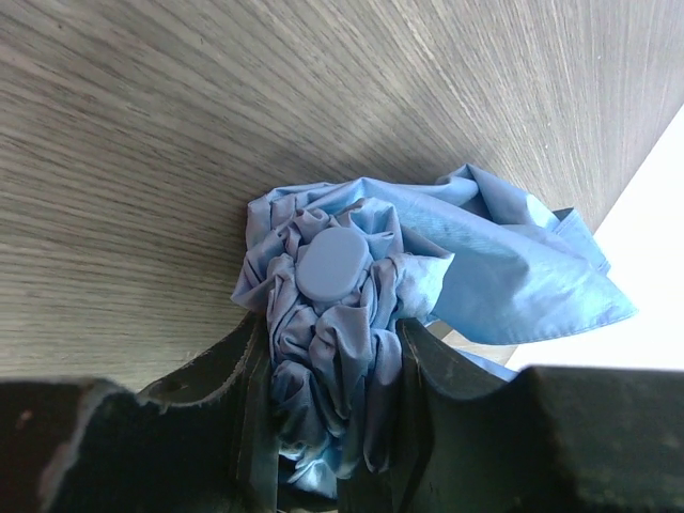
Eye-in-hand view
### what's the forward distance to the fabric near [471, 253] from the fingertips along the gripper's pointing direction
0.5 inches

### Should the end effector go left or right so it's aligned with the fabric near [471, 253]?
right

